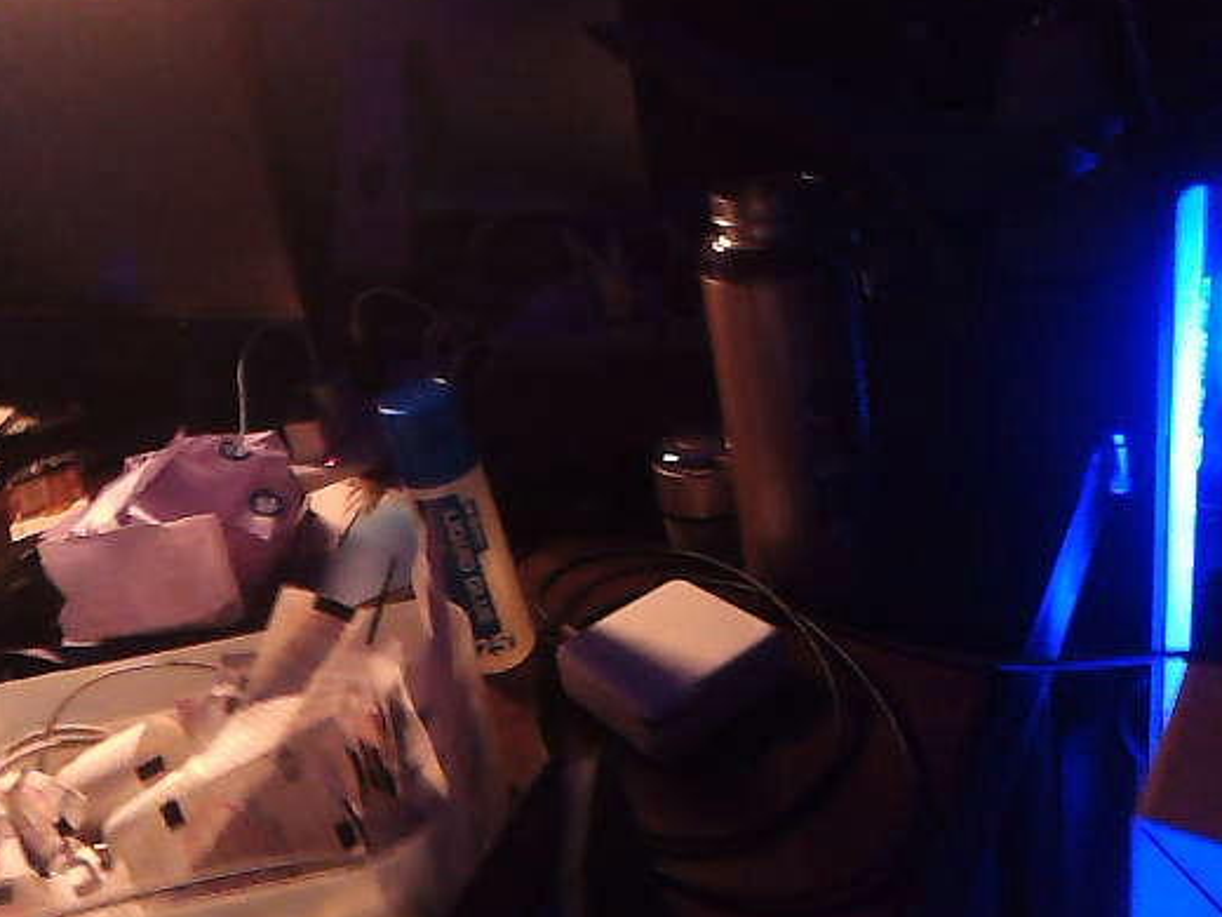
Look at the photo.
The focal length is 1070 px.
Any idea how wide the white adapter block at [670, 659] is in cm? Return JSON. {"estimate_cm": 9.3}
In three-dimensional space, how far apart are the translucent box at [191, 866] and the white adapter block at [670, 659] in cm? Return JSON. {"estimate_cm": 20.5}
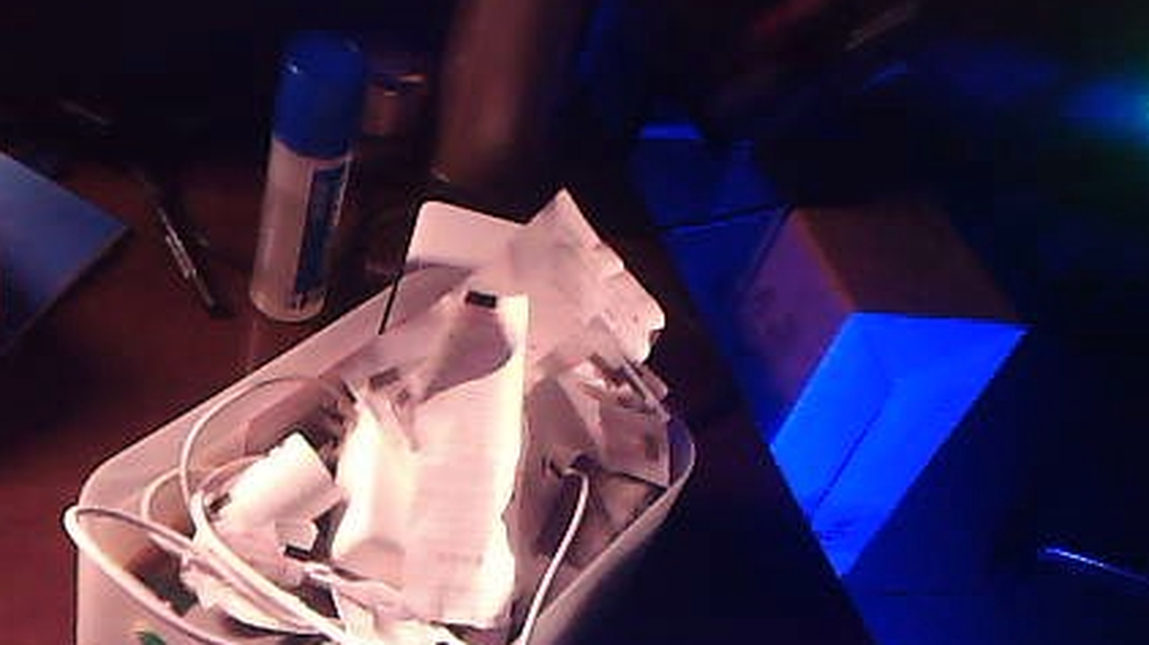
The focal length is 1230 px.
Any idea how wide the glue at [298, 175] is in cm? Return JSON. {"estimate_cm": 3.8}
In three-dimensional space, how far apart are the glue at [298, 175] and the tall dark flask at [515, 6] in cm? Return JSON. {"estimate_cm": 16.8}
